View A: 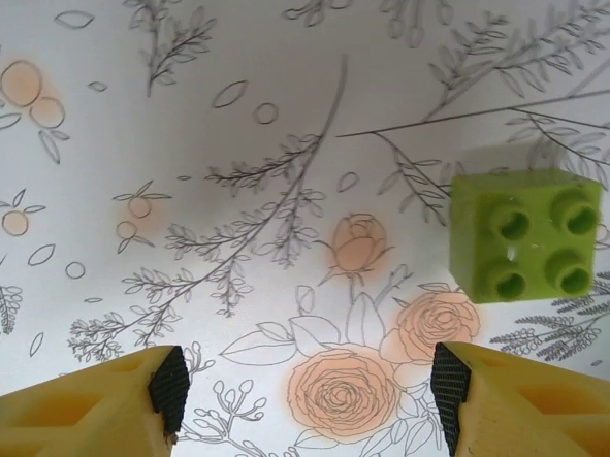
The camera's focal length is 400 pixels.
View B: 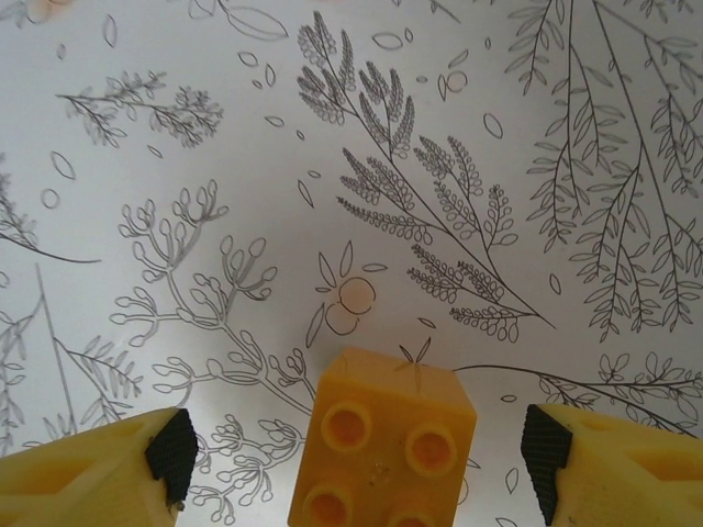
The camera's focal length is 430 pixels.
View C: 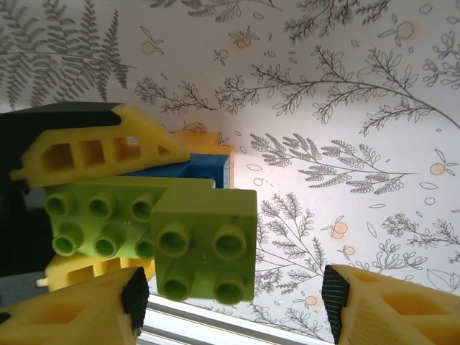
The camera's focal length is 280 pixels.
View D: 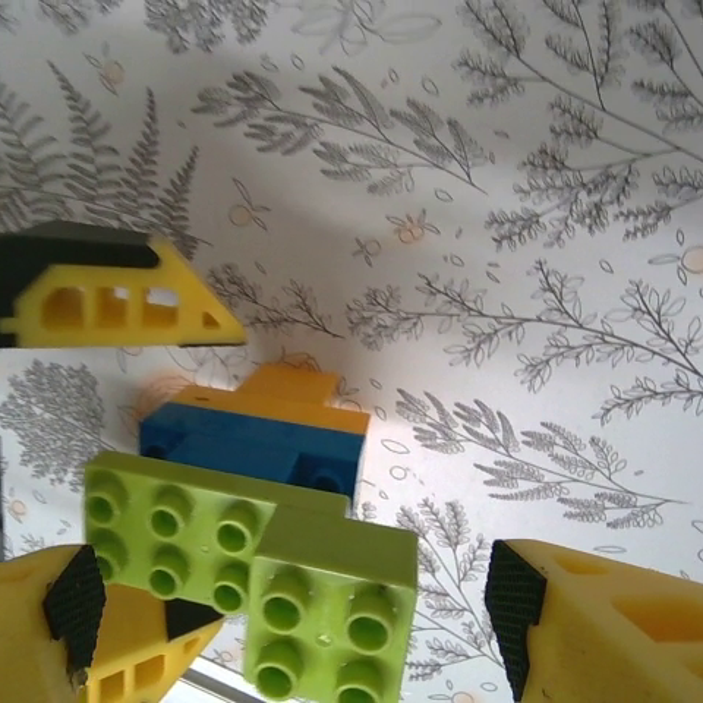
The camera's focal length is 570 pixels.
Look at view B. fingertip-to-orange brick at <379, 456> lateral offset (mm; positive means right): 4
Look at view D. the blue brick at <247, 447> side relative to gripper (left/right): left
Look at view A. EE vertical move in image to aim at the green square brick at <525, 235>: up
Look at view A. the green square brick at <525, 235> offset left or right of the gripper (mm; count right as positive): 54
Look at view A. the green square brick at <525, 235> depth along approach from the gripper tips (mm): 18
